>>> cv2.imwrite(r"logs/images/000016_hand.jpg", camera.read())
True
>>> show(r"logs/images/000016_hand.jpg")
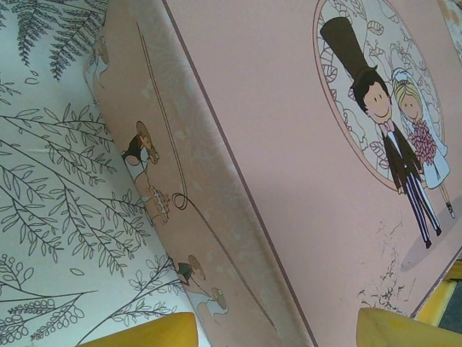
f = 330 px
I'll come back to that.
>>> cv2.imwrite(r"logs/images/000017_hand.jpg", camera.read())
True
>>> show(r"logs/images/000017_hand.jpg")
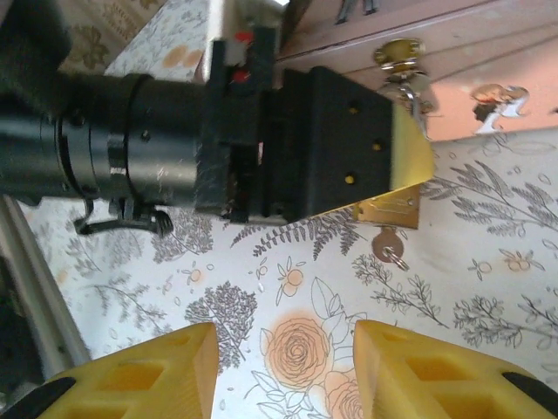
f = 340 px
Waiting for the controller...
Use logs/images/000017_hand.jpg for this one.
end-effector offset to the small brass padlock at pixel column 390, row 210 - 1.9 in right, then 0.2 in up, then 2.7 in forward.
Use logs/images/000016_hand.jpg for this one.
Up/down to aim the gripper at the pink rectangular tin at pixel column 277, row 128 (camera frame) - Up.
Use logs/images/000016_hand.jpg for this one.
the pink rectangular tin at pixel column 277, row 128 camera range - 4.8 in.
